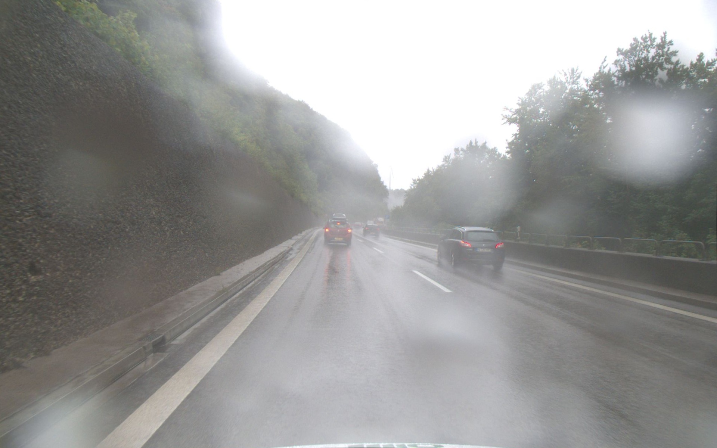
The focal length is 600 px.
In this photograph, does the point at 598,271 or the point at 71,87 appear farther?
the point at 598,271

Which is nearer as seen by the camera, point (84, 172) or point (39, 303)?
point (39, 303)

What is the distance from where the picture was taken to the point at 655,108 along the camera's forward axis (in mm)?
44059

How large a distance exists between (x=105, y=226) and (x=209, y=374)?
330cm

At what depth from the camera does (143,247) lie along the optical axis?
31.6 ft

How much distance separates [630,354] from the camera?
7278mm

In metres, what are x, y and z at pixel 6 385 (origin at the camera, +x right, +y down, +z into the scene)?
(-2.99, 1.32, 5.04)

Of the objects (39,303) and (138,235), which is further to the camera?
(138,235)

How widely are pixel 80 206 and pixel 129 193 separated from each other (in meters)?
2.04

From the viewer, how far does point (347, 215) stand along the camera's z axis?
1465 inches

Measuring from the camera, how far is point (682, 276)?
14301 mm

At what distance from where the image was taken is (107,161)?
8968 mm

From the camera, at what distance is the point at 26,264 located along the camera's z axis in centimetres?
603

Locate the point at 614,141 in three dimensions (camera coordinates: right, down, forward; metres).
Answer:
(18.97, -5.70, 45.80)

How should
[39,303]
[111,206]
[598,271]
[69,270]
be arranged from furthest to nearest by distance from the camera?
[598,271] > [111,206] > [69,270] > [39,303]

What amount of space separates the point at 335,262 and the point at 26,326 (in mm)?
31113

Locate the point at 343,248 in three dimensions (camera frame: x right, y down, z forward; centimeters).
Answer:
(-128, 161, 3671)

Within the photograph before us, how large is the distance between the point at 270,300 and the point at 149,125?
4060mm

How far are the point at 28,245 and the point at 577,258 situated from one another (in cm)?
1793

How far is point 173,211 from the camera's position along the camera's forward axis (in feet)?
39.3

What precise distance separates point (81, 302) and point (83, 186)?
163 centimetres

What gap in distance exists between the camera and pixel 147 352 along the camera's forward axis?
666 centimetres

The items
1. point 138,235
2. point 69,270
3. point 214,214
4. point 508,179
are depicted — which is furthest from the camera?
point 508,179
